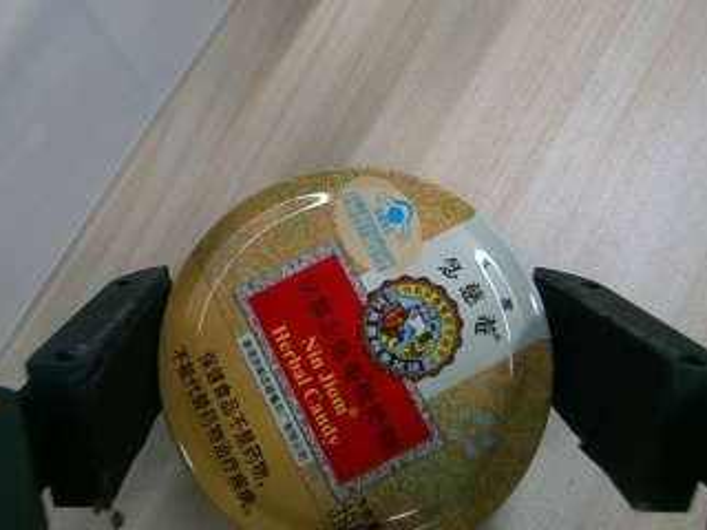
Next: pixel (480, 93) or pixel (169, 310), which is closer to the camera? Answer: pixel (169, 310)
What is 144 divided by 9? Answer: 16
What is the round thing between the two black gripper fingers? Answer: A tin of herbal candy
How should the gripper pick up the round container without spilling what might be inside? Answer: Grip its sides gently and keep it level
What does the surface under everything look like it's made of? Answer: Light wood or wood-look laminate
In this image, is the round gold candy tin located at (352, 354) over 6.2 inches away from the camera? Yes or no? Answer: no
